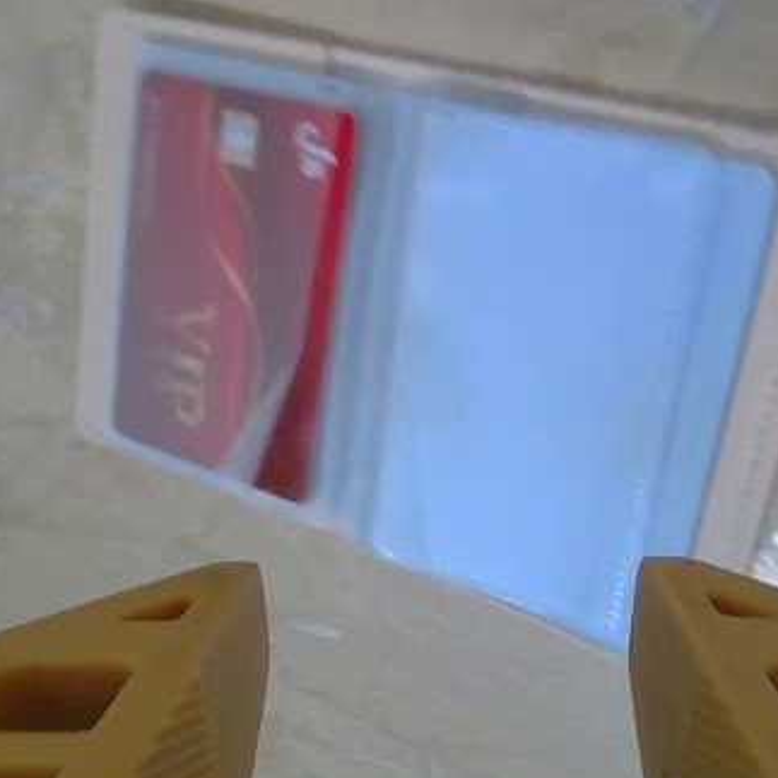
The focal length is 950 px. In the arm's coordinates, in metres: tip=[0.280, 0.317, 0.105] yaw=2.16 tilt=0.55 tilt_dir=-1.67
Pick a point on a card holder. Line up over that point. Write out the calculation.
Card holder: pixel (574, 362)
Where the gripper would land: (661, 393)
Gap right in the image ≈ -0.017 m
Gap up in the image ≈ 0.004 m
Image right, in the arm's axes = (cos(yaw), sin(yaw)) = (cos(2.16), sin(2.16)) = (-0.556, 0.831)
Image up, in the arm's axes = (-sin(yaw), cos(yaw)) = (-0.831, -0.556)
Move = gap right · image right + gap up · image up = -0.017 · (-0.556, 0.831) + 0.004 · (-0.831, -0.556) = (0.006, -0.016) m
New position = tip + move = (0.280, 0.317) + (0.006, -0.016) = (0.286, 0.301) m
Distance to move = √(0.006² + (-0.016)²) = 0.017 m
Already lined up (within 0.02 m)? 0.017 < 0.02, so yes
